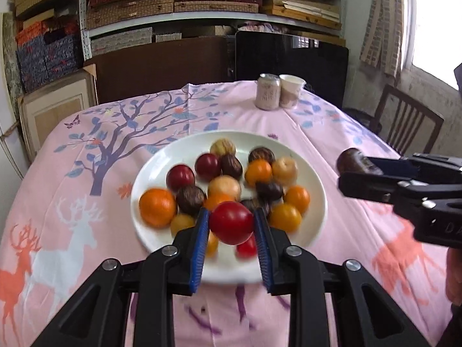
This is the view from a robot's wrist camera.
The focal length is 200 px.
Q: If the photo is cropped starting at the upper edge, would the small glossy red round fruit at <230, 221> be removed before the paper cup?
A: no
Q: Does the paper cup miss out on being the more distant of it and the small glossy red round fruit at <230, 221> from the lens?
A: no
